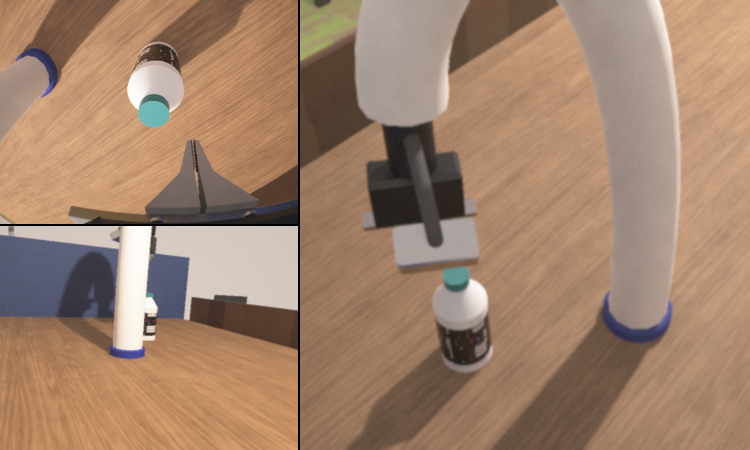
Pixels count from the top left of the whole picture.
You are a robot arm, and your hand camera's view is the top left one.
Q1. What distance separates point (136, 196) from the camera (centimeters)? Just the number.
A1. 52.7

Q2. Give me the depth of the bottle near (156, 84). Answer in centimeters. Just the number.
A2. 20.7

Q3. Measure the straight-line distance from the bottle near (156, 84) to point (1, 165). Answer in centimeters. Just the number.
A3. 61.6

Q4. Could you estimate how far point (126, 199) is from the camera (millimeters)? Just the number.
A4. 541

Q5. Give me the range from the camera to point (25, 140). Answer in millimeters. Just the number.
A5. 454

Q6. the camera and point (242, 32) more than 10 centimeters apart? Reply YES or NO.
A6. YES

